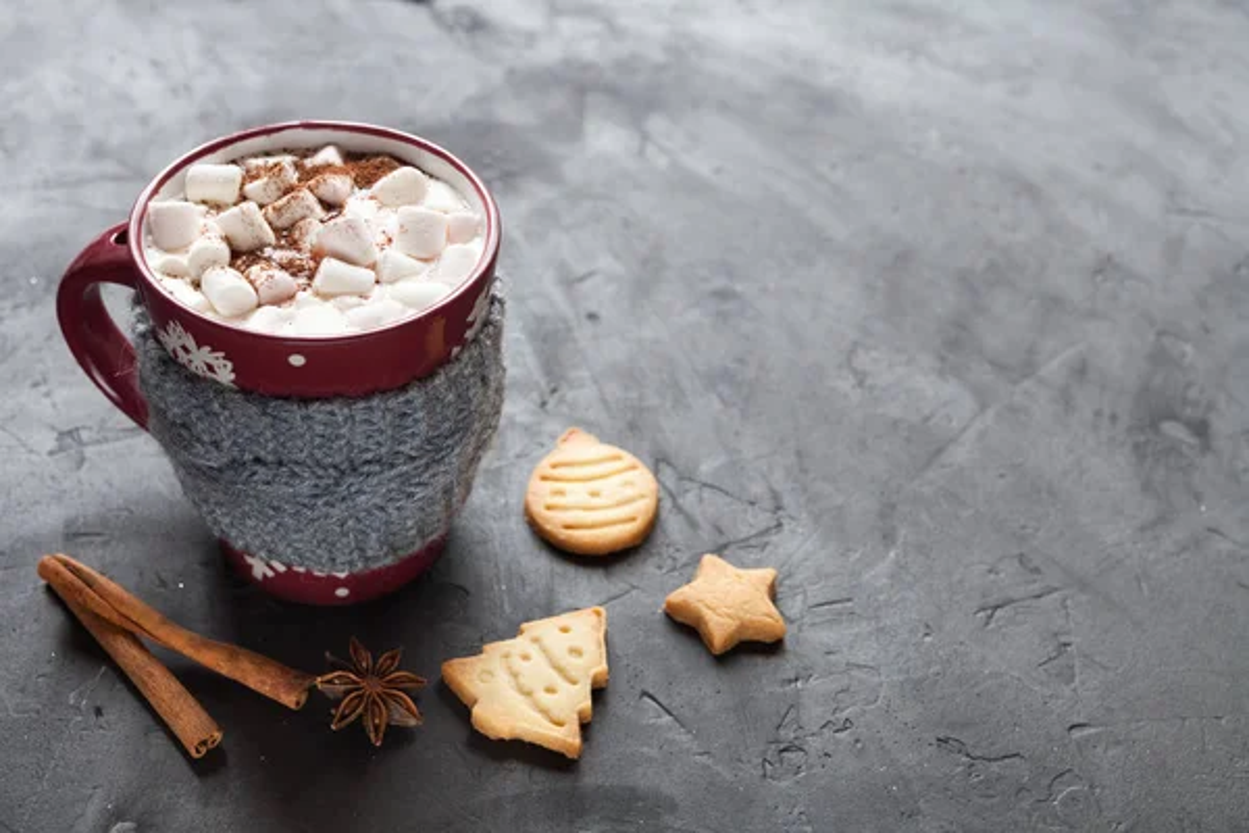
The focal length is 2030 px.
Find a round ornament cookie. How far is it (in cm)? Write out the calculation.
Location: (592, 496)
Opposite edges: (529, 482), (656, 513)
Size in pixels = √((656 - 529)² + (513 - 482)²) = 131 px
Actual size ≈ 3.9 cm
Distance = focal length · actual size / size in pixels = 2030 · 3.9 / 131 = 60.4 cm
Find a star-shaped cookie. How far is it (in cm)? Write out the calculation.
Location: (727, 604)
Opposite edges: (671, 594), (783, 619)
Size in pixels = √((783 - 671)² + (619 - 594)²) = 115 px
Actual size ≈ 3.2 cm
Distance = focal length · actual size / size in pixels = 2030 · 3.2 / 115 = 56.5 cm
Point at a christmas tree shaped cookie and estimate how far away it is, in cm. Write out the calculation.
Location: (538, 679)
Opposite edges: (473, 713), (606, 644)
Size in pixels = √((606 - 473)² + (713 - 644)²) = 150 px
Actual size ≈ 4.0 cm
Distance = focal length · actual size / size in pixels = 2030 · 4.0 / 150 = 54.1 cm
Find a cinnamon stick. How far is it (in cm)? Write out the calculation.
Location: (186, 640)
Opposite edges: (40, 563), (307, 698)
Size in pixels = √((307 - 40)² + (698 - 563)²) = 299 px
Actual size ≈ 8.0 cm
Distance = focal length · actual size / size in pixels = 2030 · 8.0 / 299 = 54.3 cm
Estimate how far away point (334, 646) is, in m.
0.560
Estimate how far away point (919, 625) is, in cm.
58.4
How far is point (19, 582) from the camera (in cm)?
56.7
